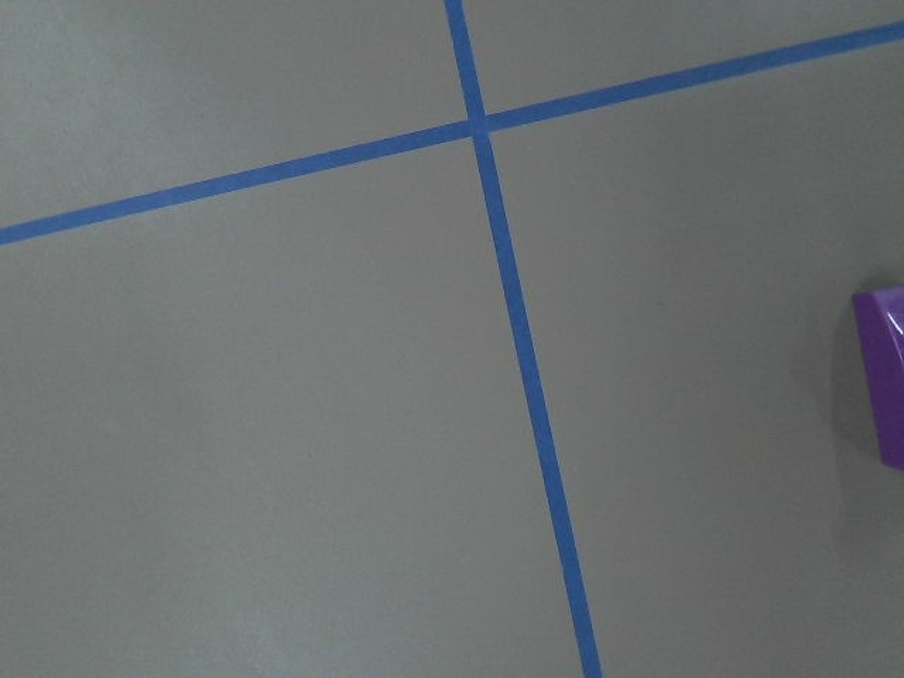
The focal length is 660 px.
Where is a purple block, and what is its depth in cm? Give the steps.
Position in the image: (880, 310)
Edge pixels: (878, 291), (878, 444)
Span in pixels = 444 − 291 = 153 px
Physical span ≈ 8.2 cm
Depth = focal length × physical span / span in pixels = 660 × 8.2 / 153 = 35.4 cm
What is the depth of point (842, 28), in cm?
35.6
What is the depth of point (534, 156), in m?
0.37
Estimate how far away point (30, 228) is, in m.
0.39
